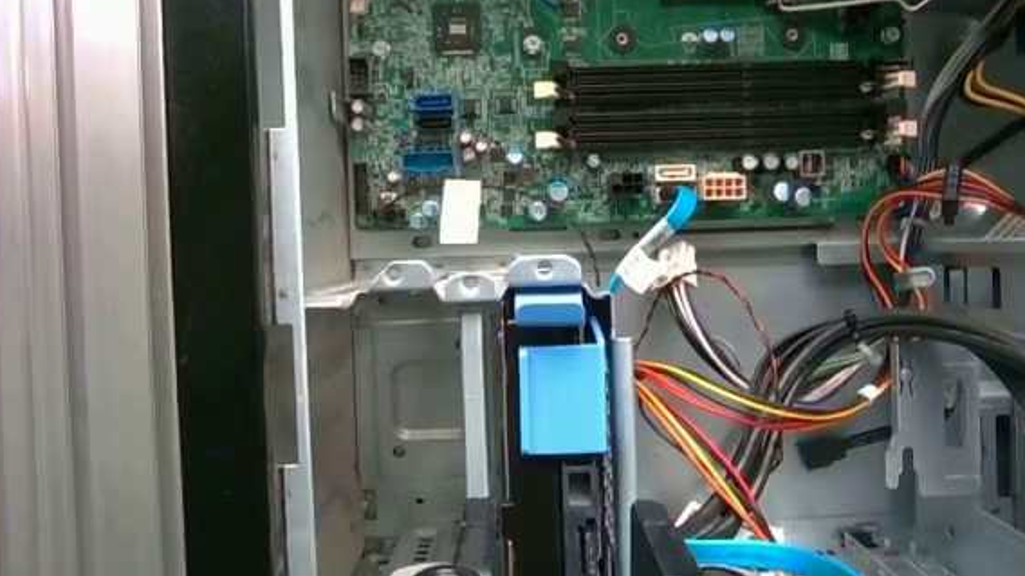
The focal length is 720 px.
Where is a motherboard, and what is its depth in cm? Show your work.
Location: (578, 40)
Edge pixels: (349, 20), (901, 20)
Span in the image = 901 - 349 = 552 px
True span ≈ 24.0 cm
Depth = focal length · true span / span in the image = 720 · 24.0 / 552 = 31.3 cm
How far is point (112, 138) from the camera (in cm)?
32.4
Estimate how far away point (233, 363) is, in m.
0.15
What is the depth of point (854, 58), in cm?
30.9
